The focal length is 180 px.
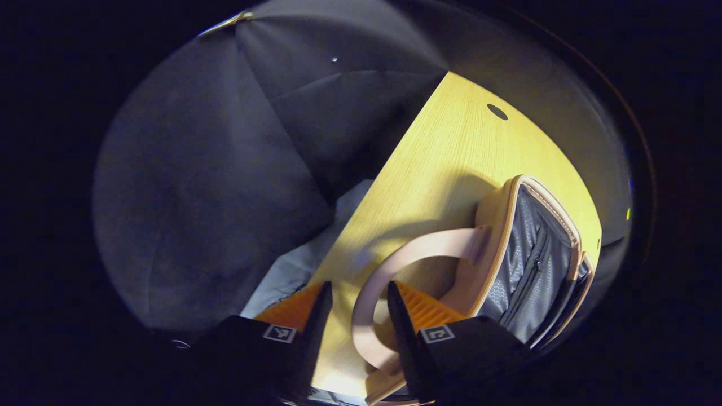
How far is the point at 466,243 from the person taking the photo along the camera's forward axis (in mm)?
117

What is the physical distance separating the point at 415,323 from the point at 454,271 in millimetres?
96

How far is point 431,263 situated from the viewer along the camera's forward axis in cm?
14.9

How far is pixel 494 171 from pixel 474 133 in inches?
2.93

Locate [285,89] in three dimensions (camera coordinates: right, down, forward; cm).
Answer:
(-12.4, -21.9, 21.8)

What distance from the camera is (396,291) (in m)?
0.114

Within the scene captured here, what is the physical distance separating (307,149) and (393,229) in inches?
10.34

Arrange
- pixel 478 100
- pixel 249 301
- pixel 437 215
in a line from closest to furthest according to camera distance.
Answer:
pixel 437 215, pixel 478 100, pixel 249 301

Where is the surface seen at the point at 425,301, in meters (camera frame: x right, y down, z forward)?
(0.042, 0.070, 0.097)

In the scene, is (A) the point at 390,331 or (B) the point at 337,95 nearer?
(A) the point at 390,331

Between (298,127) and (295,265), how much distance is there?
25.43 inches

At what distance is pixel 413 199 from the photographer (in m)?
0.170

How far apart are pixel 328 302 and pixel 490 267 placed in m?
0.120

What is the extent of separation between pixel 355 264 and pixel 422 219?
0.257ft

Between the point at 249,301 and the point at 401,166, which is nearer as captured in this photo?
the point at 401,166

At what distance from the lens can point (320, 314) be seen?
92mm

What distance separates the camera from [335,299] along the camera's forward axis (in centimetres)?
13.4

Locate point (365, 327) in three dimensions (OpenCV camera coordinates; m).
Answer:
(0.004, 0.099, 0.103)

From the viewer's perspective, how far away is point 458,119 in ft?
0.712

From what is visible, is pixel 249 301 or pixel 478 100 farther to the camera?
pixel 249 301

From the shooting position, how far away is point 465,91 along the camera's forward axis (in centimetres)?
25.2

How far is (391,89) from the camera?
322 millimetres

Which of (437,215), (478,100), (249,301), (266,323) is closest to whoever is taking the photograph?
(266,323)
